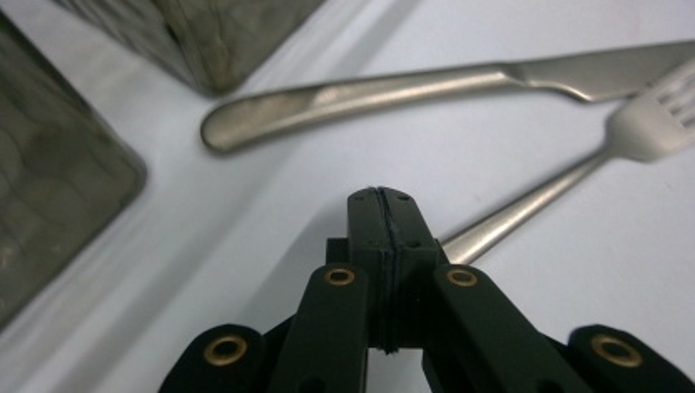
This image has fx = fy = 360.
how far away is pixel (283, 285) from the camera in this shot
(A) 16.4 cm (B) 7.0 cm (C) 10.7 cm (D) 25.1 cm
(C)
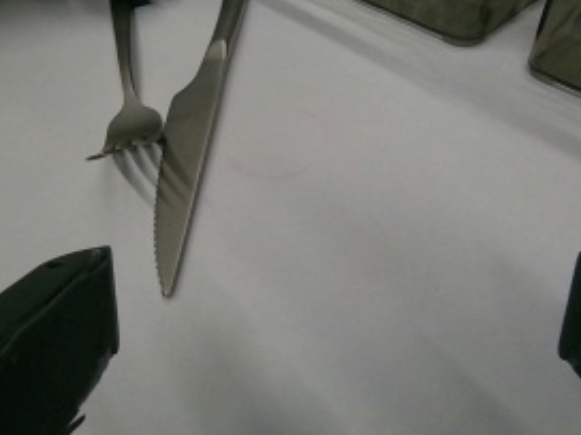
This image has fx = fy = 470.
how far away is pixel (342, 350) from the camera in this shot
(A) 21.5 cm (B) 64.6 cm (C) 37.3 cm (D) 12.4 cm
(D)
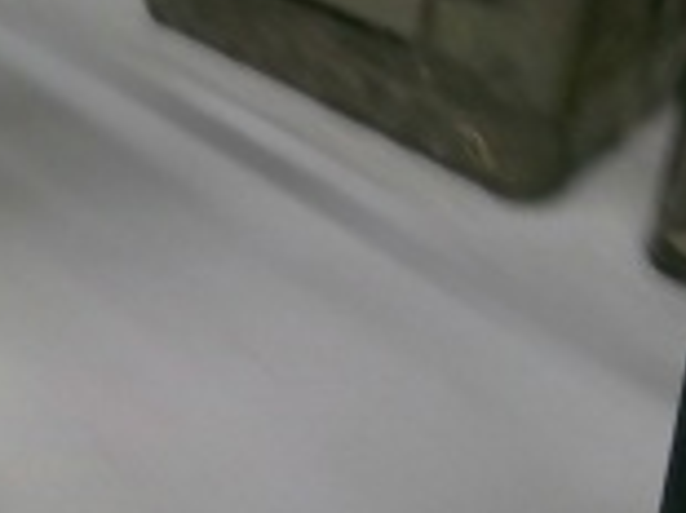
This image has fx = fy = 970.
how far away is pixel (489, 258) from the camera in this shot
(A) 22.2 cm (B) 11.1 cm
(A)
